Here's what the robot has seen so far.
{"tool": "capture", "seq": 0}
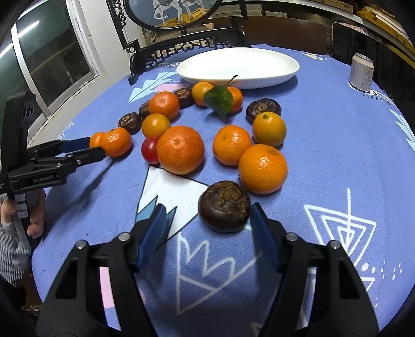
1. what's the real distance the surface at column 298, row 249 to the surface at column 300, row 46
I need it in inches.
Approximately 46.5 inches.
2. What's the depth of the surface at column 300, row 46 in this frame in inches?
Approximately 27.2 inches.
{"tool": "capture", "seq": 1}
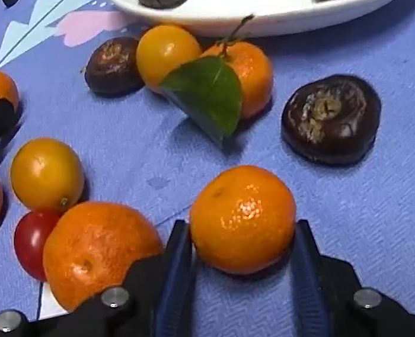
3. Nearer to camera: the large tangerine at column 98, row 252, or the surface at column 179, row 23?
The large tangerine at column 98, row 252.
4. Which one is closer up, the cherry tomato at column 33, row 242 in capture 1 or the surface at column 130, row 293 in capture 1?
The surface at column 130, row 293 in capture 1.
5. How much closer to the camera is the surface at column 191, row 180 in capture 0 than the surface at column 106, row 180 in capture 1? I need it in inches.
0.9 inches.
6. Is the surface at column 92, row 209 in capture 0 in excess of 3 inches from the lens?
Yes.
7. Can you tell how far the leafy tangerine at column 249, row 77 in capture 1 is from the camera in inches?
Approximately 6.2 inches.
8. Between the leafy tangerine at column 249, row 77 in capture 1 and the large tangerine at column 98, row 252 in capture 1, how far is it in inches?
Approximately 3.8 inches.
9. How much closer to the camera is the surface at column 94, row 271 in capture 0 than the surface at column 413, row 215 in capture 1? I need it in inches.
2.9 inches.
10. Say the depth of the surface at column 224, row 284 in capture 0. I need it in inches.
Approximately 3.5 inches.
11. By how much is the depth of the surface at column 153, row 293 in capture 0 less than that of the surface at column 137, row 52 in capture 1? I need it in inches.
3.9 inches.
